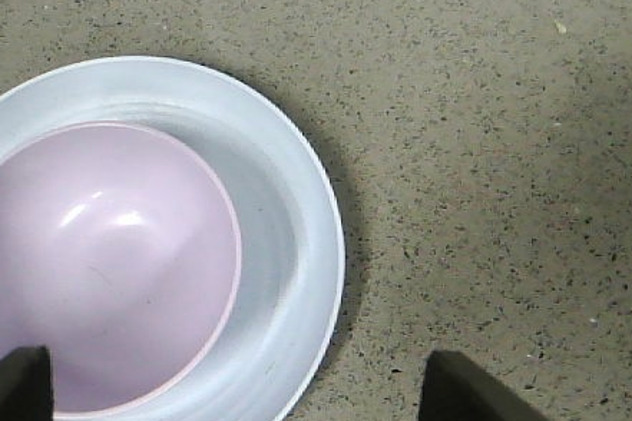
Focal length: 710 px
> how far sideways is the purple bowl near (95,249) from the tool tip
Lining my fingers up with the purple bowl near (95,249) takes a sideways move of 7.0 cm to the left.
> Would the purple bowl near (95,249) remain out ahead of the end effector after it moves 10 cm forward? True or false?
True
